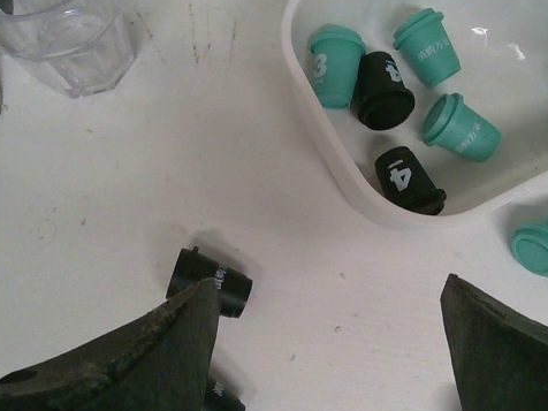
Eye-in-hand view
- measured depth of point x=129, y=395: 3.0 in.
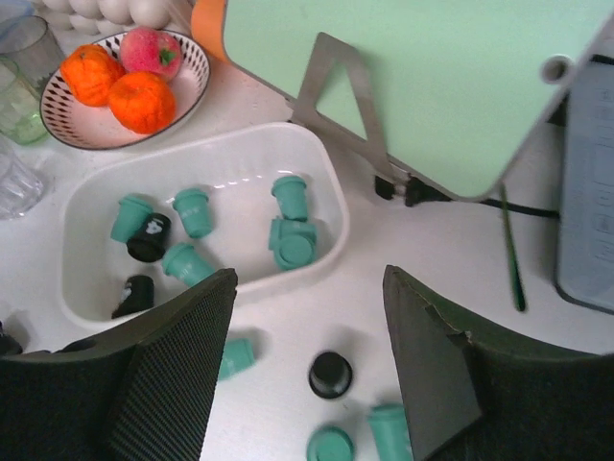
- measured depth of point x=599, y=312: 12.7 in.
